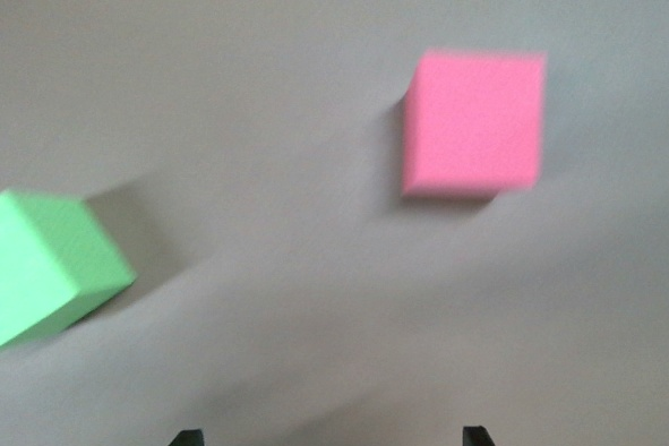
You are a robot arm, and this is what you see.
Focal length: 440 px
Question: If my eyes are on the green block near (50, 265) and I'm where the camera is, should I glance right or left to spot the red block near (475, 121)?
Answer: right

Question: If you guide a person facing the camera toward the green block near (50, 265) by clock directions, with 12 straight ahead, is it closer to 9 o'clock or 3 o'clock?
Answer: 3 o'clock

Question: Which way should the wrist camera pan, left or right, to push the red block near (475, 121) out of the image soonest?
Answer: left

